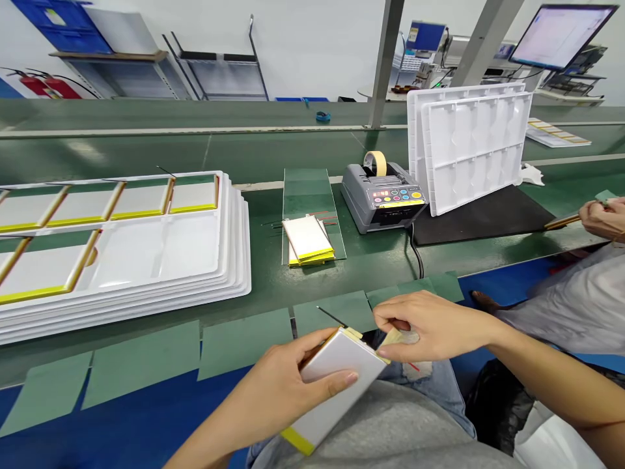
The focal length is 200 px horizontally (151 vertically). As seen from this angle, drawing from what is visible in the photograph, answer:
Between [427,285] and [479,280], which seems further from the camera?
[479,280]

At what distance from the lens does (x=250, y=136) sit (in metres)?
0.794

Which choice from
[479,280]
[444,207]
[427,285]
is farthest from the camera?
[479,280]

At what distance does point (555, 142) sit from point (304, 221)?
1339mm

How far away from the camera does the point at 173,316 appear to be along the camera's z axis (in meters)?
0.372

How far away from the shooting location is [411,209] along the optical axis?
1.143 ft

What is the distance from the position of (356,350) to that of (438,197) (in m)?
0.418

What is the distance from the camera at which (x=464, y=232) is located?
0.410 metres

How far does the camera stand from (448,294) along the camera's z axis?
34.8 centimetres

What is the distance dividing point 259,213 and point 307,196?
12.8 centimetres

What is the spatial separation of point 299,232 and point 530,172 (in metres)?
0.859

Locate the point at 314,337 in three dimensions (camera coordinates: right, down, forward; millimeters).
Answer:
(3, 138, 213)

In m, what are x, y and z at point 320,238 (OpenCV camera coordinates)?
(0.016, 0.009, 0.382)

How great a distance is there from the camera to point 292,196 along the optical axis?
0.537 m

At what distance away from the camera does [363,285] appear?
1.188ft

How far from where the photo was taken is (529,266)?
43.24 inches

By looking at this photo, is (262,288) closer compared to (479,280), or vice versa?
(262,288)

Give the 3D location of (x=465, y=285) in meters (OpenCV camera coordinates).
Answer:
(0.900, 0.401, 1.047)

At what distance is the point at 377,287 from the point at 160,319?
0.348 meters

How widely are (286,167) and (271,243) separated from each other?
0.365 metres

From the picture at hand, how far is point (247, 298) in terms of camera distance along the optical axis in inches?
14.64

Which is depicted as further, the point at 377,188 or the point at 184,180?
the point at 184,180

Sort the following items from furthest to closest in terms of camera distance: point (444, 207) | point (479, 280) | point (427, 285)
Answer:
point (479, 280)
point (444, 207)
point (427, 285)
